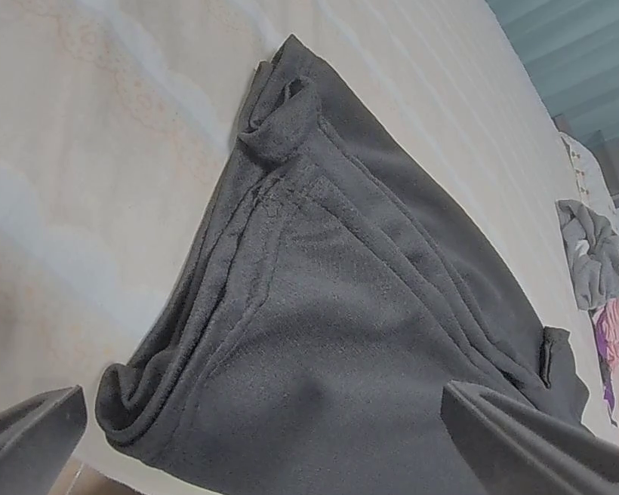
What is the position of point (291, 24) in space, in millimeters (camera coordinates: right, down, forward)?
(-8, -122, 195)

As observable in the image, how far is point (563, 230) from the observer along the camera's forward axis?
2.302 feet

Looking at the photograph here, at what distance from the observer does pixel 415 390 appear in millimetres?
184

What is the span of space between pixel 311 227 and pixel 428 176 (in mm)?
115

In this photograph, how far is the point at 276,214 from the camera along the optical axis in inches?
5.35

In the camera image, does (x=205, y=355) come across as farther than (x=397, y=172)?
No

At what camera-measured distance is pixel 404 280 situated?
182 millimetres

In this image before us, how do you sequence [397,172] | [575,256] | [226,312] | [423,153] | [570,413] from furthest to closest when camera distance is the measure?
1. [575,256]
2. [570,413]
3. [423,153]
4. [397,172]
5. [226,312]

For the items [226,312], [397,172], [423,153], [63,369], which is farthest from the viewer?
[423,153]

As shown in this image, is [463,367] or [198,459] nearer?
[198,459]

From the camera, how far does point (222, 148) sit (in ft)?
0.469

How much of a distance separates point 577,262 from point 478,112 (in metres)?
0.407

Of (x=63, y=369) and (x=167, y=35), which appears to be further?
(x=167, y=35)

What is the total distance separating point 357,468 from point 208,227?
0.381 ft

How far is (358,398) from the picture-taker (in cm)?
15.6

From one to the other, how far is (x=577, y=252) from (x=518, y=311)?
46.8 cm

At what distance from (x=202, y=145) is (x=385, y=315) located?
0.340ft

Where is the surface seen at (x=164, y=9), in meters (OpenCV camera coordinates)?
(-0.057, -0.095, 0.132)

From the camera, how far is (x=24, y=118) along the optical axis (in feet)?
0.292

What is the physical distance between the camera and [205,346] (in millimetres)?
110

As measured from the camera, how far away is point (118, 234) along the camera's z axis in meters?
0.108

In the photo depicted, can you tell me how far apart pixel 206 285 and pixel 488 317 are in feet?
0.734

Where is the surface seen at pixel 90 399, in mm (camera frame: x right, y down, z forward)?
(-60, 44, 97)
